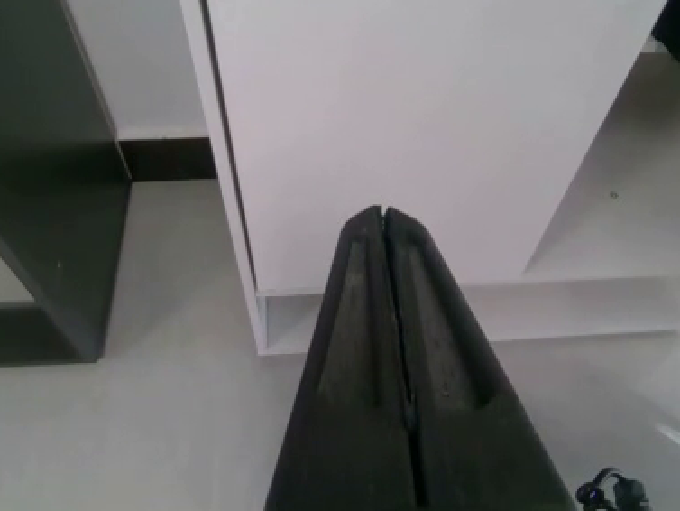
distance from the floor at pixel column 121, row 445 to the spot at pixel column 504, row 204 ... 0.42 metres.
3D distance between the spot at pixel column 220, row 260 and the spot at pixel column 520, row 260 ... 0.34 metres.
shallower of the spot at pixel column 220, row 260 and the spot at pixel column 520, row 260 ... The spot at pixel column 520, row 260.
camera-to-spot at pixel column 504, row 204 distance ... 0.44 metres.
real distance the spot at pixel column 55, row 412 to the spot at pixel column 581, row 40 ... 0.56 metres.
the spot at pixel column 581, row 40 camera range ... 0.33 metres.
